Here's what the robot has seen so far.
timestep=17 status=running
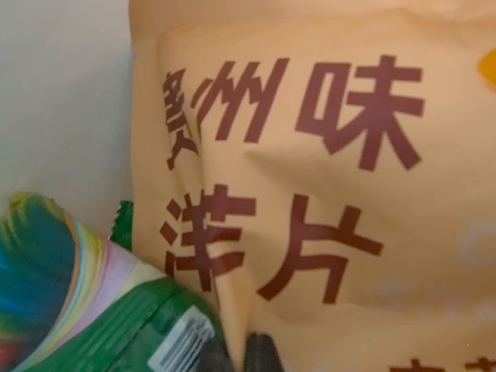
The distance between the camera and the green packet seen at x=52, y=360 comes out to 104 mm.
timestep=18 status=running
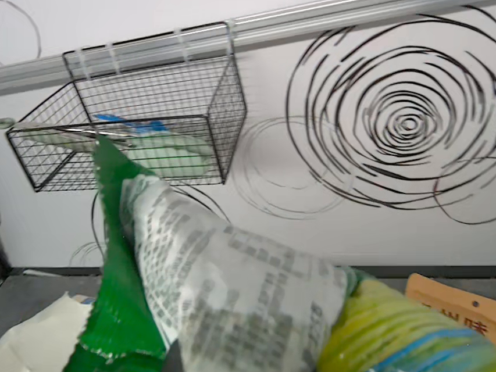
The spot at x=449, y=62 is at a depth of 509 mm.
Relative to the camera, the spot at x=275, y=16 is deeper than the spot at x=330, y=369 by 387 mm.
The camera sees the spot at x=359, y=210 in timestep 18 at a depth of 667 mm.
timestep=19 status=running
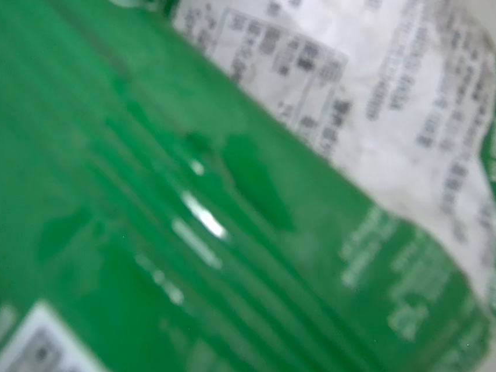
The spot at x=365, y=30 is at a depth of 55 mm.
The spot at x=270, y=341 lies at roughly 54 mm from the camera.
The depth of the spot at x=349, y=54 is 54 mm.
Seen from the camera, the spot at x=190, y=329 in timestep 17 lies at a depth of 104 mm.
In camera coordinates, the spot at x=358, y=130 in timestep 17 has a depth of 118 mm.
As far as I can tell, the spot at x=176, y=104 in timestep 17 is 133 mm from the camera.
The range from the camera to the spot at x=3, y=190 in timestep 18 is 834 mm.
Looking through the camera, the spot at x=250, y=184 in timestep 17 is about 120 mm away.
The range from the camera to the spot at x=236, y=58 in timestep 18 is 552 mm.
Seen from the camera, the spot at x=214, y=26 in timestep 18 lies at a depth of 499 mm.
